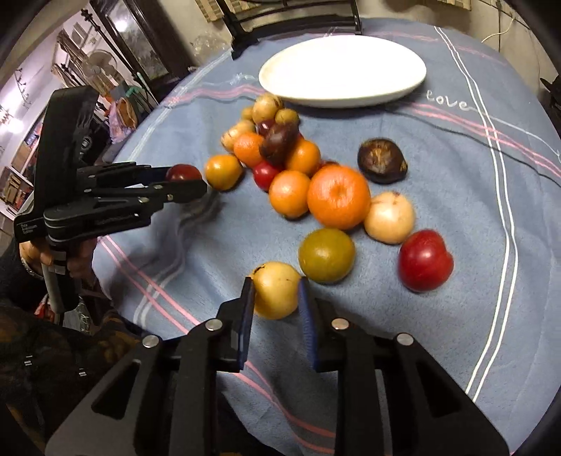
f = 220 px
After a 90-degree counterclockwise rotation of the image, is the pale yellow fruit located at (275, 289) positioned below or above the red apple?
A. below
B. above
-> A
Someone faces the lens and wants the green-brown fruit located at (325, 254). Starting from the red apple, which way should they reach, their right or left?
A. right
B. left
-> A
